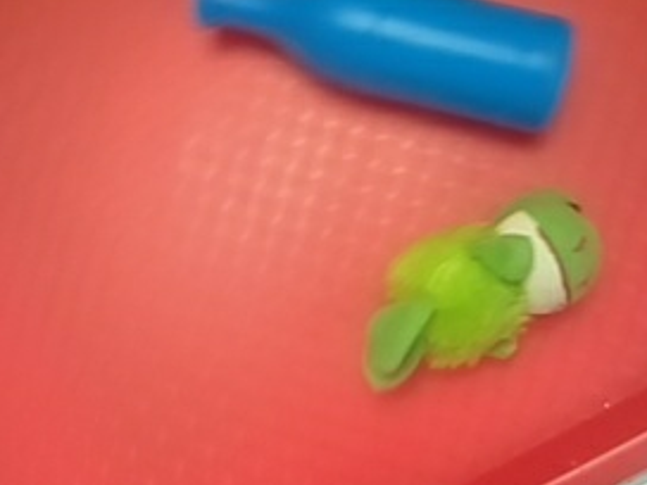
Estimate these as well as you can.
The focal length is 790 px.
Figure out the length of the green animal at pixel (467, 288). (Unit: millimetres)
70
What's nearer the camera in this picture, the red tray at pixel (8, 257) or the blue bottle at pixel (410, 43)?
blue bottle
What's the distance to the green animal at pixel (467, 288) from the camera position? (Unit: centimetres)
20.8
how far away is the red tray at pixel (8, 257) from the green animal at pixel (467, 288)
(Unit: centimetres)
15.3
